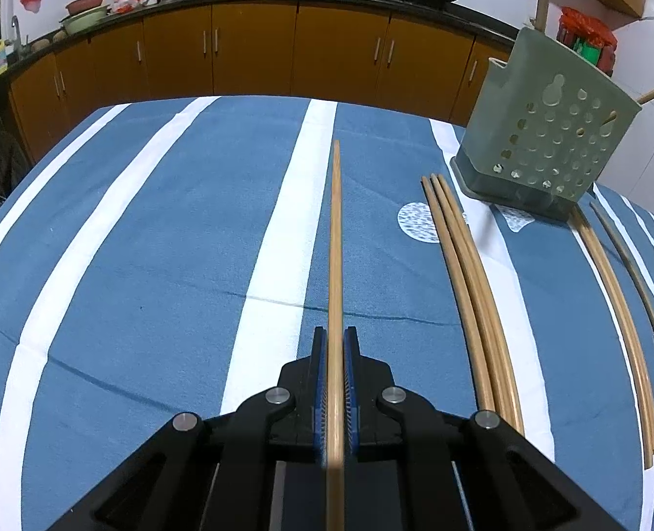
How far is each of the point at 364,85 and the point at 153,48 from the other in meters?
1.06

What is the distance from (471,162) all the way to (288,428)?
22.6 cm

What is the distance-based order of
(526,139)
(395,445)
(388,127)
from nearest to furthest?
(395,445) < (526,139) < (388,127)

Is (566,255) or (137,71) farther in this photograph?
(137,71)

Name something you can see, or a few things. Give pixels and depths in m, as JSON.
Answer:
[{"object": "holder", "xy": [548, 140], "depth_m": 0.167}]

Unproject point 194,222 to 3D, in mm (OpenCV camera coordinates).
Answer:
(-80, -26, 169)

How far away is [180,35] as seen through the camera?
960 mm

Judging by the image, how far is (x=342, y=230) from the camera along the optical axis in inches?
7.00

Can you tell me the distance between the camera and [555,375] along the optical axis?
5.04 inches

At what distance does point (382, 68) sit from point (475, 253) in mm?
1278

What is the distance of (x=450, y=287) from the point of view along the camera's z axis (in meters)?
0.16

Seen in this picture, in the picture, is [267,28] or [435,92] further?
[435,92]

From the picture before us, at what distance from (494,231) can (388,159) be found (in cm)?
10.4

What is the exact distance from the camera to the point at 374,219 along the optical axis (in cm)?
18.8

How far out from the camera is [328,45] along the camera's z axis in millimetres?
1039

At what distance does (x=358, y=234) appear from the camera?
17.8 cm

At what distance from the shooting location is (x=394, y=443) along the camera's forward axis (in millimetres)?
65

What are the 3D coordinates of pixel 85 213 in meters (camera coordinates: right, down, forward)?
(-0.176, -0.037, 0.164)
